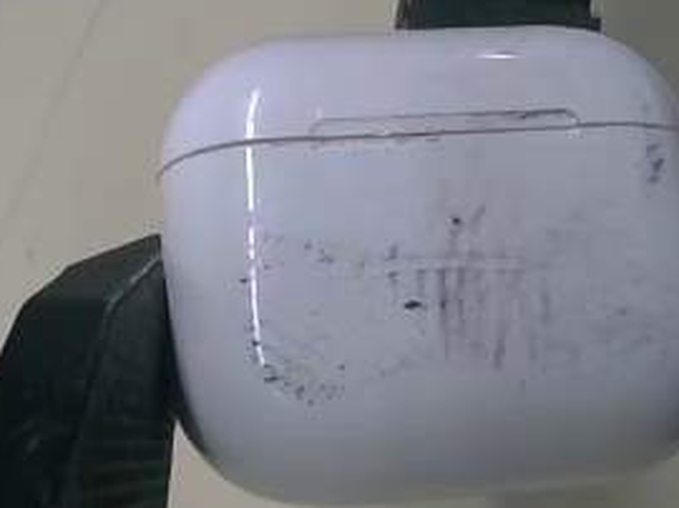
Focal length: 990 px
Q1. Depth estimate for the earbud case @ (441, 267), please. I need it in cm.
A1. 8.3 cm

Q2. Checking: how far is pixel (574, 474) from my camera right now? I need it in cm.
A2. 8.6 cm

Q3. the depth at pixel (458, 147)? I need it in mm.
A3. 85 mm

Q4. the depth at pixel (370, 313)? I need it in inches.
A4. 3.2 in

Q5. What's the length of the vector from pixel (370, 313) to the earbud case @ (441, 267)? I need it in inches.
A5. 0.3 in

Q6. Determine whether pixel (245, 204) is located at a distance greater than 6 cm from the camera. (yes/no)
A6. yes

